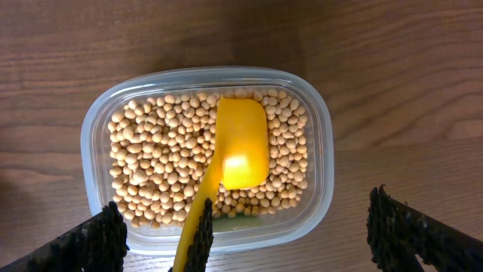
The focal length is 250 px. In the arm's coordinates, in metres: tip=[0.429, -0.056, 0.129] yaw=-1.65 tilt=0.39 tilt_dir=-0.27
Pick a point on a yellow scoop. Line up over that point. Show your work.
Yellow scoop: at (238, 165)
Where the gripper would land: (232, 185)
Offset right in the image: about 0.004 m
Offset up in the image: about 0.013 m
Image right, in the arm's axes = (cos(yaw), sin(yaw)) = (cos(-1.65), sin(-1.65)) = (-0.079, -0.997)
Image up, in the arm's axes = (-sin(yaw), cos(yaw)) = (0.997, -0.079)
Move = offset right * image right + offset up * image up = 0.004 * (-0.079, -0.997) + 0.013 * (0.997, -0.079) = (0.013, -0.005) m
Goal = tip + move = (0.429, -0.056) + (0.013, -0.005) = (0.442, -0.061) m
Distance to move = sqrt(0.013^2 + (-0.005)^2) = 0.014 m
Lined up before moving (within 0.02 m)? 0.014 < 0.02, so yes
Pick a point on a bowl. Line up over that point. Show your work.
Bowl: at (244, 233)
Where the gripper would land: (232, 185)
Offset right in the image: about 0.009 m
Offset up in the image: about -0.036 m
Image right, in the arm's axes = (cos(yaw), sin(yaw)) = (cos(-1.65), sin(-1.65)) = (-0.079, -0.997)
Image up, in the arm's axes = (-sin(yaw), cos(yaw)) = (0.997, -0.079)
Move = offset right * image right + offset up * image up = 0.009 * (-0.079, -0.997) + (-0.036) * (0.997, -0.079) = (-0.037, -0.006) m
Goal = tip + move = (0.429, -0.056) + (-0.037, -0.006) = (0.392, -0.062) m
Distance to move = sqrt((-0.037)^2 + (-0.006)^2) = 0.037 m
Lined up before moving (within 0.02 m)? 0.037 >= 0.02, so no
